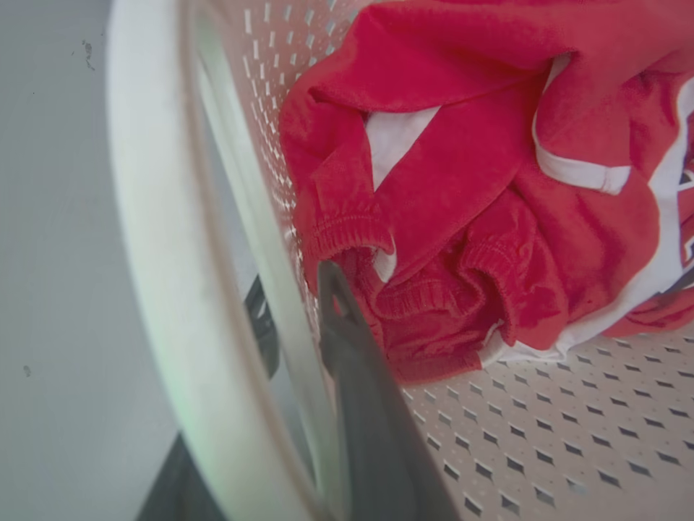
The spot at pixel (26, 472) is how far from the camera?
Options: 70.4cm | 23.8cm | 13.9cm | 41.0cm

41.0cm

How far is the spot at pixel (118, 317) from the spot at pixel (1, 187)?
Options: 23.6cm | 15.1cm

23.6cm

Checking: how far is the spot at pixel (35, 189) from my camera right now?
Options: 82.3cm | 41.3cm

41.3cm

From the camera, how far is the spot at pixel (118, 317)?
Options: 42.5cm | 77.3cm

42.5cm

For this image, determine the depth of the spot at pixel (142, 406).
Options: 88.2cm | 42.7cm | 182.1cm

42.7cm

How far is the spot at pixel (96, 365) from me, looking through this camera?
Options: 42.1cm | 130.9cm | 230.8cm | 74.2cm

42.1cm

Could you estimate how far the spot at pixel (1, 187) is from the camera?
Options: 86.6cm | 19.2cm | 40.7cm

40.7cm

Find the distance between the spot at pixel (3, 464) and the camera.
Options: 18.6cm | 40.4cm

40.4cm

